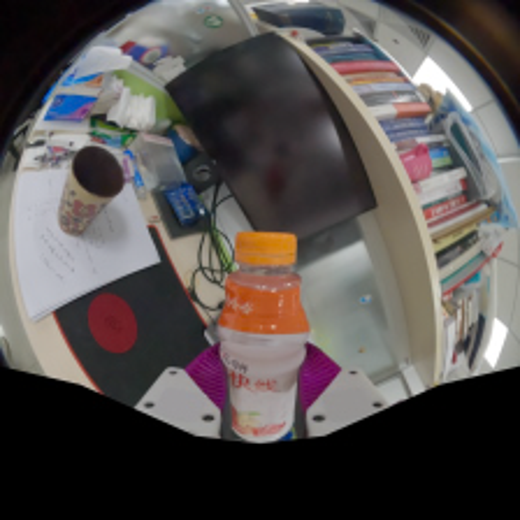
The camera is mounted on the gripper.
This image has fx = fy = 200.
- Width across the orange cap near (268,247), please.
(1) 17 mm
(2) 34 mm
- 1
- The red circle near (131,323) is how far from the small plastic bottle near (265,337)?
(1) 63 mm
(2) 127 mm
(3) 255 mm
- 3
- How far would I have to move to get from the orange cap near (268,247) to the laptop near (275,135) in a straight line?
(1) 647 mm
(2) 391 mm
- 2
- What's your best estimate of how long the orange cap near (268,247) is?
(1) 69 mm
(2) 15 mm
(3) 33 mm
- 3
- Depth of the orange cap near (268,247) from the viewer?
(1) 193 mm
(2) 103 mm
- 2
